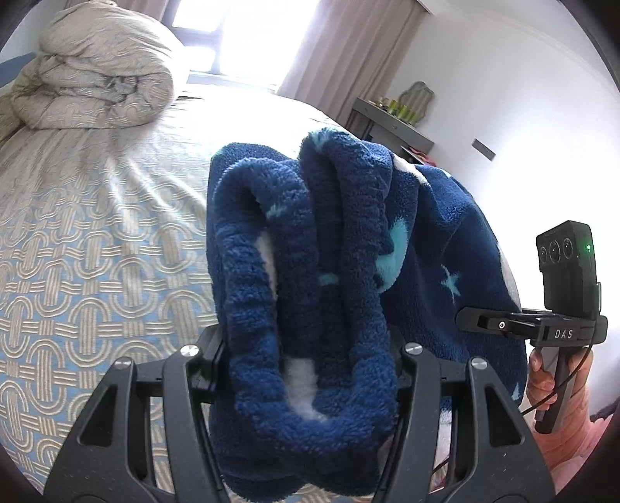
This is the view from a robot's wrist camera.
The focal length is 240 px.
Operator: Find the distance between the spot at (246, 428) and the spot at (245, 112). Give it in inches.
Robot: 38.0 inches.
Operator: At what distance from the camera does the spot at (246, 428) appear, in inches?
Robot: 2.4 inches.
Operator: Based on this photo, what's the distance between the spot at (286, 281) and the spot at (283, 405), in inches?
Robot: 1.7 inches.
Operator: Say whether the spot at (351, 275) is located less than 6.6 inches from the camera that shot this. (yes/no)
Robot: Yes.
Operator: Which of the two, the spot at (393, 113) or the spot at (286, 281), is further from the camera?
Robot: The spot at (393, 113).
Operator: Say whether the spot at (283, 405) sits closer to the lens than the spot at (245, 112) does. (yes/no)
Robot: Yes.
